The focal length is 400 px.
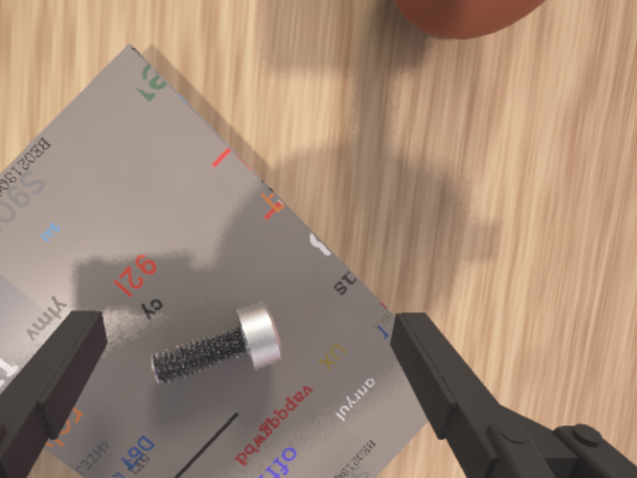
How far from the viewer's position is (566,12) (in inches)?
8.40

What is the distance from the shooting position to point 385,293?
0.19m

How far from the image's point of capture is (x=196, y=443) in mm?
147

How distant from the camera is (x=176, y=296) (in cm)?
14.2

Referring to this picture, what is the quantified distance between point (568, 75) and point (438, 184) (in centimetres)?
8.2

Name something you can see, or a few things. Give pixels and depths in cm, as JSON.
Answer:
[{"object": "bolt", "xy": [208, 352], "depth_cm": 13.2}, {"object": "book", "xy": [162, 280], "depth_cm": 14.1}]

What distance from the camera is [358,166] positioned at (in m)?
0.18

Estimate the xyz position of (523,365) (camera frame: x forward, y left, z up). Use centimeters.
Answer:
(21.7, -10.1, -6.7)

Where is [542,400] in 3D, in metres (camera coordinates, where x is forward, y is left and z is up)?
(0.222, -0.113, -0.087)

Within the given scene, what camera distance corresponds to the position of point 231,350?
0.13m

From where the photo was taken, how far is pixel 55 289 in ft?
0.42

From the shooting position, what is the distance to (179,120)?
14.1cm
